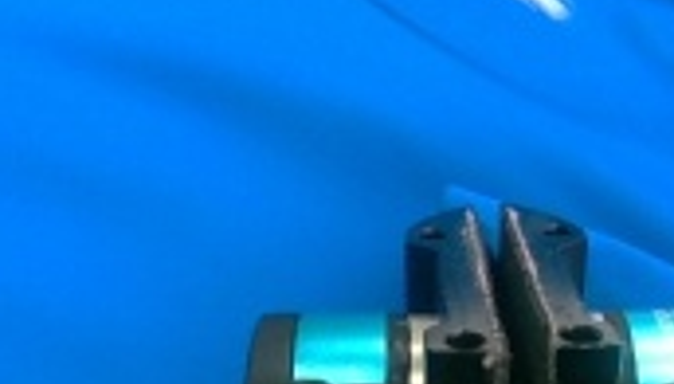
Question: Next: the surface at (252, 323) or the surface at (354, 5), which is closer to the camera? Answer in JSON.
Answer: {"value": "surface at (252, 323)"}

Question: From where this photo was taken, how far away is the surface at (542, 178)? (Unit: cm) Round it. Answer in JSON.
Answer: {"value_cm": 14}

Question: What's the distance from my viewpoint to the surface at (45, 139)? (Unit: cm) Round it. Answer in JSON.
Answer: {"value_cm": 16}

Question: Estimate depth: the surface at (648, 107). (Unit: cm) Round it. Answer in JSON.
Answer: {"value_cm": 15}

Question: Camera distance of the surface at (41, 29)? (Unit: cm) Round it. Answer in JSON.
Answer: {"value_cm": 17}

